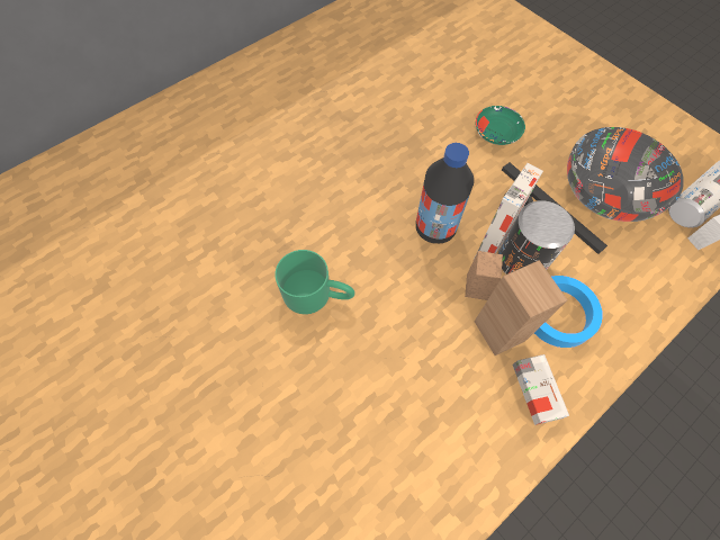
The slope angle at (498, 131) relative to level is 0 degrees.
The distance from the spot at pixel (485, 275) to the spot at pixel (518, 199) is 11.0 cm.
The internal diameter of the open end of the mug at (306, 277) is 6.8 cm.
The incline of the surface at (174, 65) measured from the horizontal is 90 degrees.
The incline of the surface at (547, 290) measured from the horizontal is 0 degrees.
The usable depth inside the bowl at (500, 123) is 1.8 cm.
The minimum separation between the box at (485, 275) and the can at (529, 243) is 2.4 cm.
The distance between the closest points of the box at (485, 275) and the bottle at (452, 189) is 6.2 cm.
